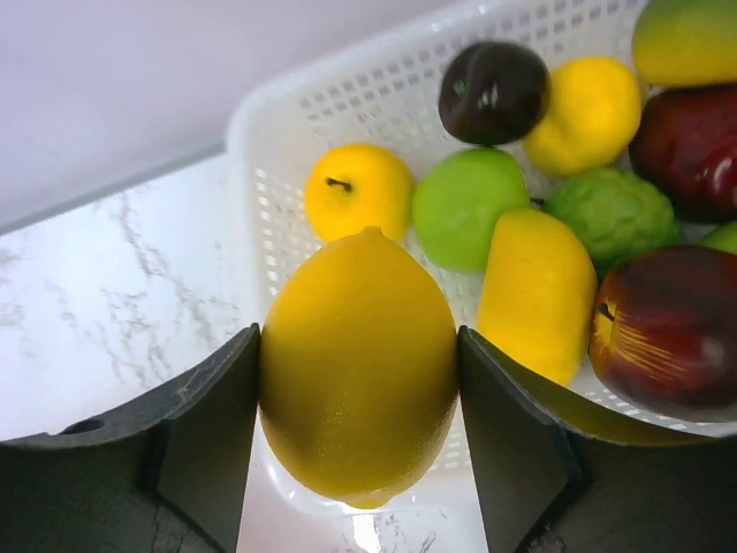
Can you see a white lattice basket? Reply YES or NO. YES
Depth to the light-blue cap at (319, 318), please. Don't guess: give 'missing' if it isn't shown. missing
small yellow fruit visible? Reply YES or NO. YES
